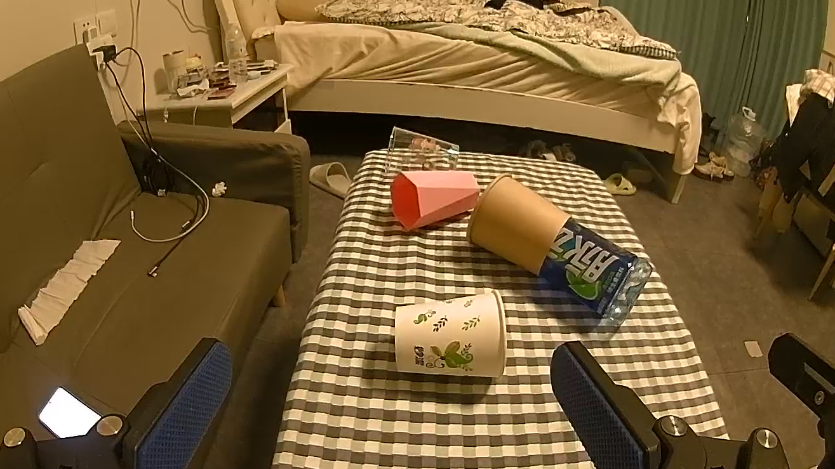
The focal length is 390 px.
Input: Not the length, the width: how wide is the white printed paper cup seen at (459, 337) in m?
Output: around 0.057 m
